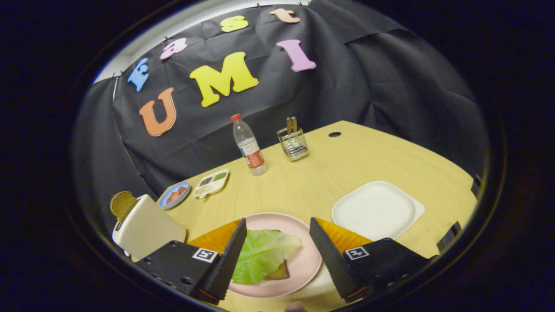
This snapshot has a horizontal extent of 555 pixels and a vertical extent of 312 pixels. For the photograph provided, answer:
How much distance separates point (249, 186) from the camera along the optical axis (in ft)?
1.404

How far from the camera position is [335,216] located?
0.222 metres

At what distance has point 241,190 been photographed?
16.66 inches

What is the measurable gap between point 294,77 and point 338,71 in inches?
12.69

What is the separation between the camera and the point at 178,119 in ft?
2.074

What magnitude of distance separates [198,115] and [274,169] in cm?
58.7

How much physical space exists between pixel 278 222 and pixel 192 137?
747 millimetres

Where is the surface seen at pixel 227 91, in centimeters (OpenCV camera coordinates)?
(-30.5, -43.4, 66.3)

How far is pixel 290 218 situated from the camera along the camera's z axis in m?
0.230

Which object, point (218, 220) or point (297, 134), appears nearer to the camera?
point (218, 220)

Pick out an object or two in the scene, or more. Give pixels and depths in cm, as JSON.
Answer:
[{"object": "bench", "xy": [324, 173], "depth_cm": 36.5}]

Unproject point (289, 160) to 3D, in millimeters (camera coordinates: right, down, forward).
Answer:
(28, 11, 500)

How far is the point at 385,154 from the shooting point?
0.328 metres

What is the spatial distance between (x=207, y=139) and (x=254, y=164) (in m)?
0.457

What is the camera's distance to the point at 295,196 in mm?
324

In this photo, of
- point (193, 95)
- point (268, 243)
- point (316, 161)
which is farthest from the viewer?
point (193, 95)

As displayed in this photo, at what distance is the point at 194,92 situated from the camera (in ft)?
1.986

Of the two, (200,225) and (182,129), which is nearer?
(200,225)
